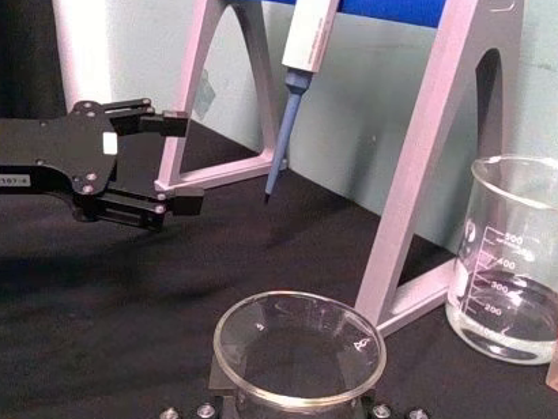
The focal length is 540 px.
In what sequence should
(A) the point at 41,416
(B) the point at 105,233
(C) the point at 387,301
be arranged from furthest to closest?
(B) the point at 105,233
(C) the point at 387,301
(A) the point at 41,416

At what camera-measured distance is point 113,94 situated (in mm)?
1012

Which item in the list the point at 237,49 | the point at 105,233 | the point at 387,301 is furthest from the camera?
the point at 237,49

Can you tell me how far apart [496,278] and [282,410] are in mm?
251

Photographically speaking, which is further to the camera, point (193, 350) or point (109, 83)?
point (109, 83)

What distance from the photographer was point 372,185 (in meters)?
0.550

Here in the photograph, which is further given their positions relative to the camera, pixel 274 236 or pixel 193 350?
pixel 274 236

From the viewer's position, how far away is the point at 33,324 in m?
0.360

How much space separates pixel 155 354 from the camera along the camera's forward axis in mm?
343

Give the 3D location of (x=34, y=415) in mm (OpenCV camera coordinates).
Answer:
(-135, 114, 292)

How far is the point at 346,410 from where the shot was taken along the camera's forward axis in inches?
5.45

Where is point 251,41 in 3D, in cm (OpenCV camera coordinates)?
(-2.9, -17.6, 55.5)

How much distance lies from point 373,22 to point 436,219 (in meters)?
0.194

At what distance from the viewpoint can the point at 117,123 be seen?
1.180 feet

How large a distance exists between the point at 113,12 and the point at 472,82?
0.727m

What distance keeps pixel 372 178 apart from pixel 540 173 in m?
0.192

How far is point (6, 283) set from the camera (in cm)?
39.9

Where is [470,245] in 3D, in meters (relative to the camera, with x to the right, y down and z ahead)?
(0.125, 0.024, 0.355)

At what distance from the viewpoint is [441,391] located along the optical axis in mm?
332

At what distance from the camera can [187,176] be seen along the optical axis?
57.4 centimetres

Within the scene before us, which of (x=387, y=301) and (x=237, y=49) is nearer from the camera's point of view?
(x=387, y=301)

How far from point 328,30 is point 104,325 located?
259 mm

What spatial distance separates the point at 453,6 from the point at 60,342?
0.321 m
